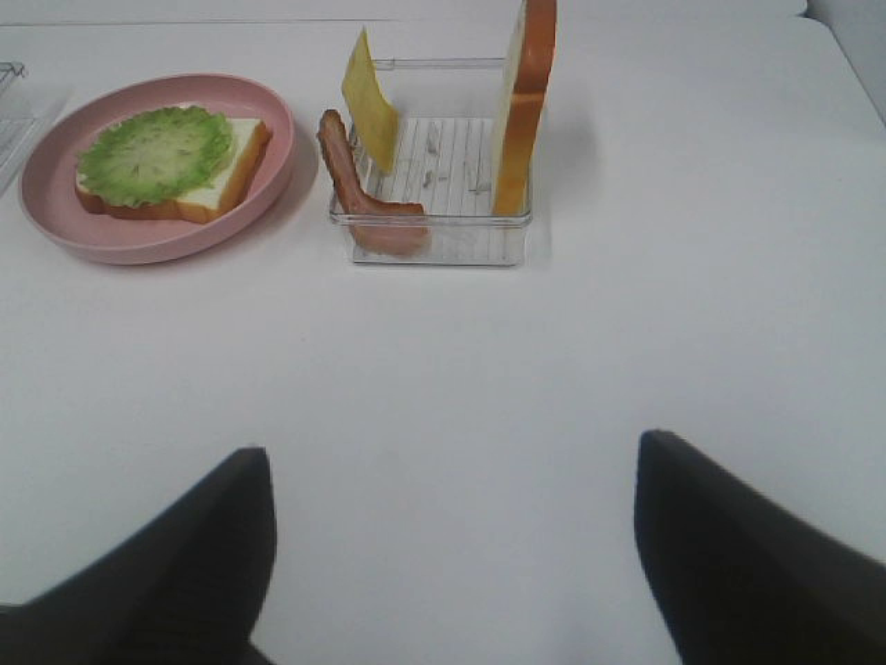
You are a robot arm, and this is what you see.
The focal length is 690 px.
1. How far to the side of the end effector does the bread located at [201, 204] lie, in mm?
168mm to the left
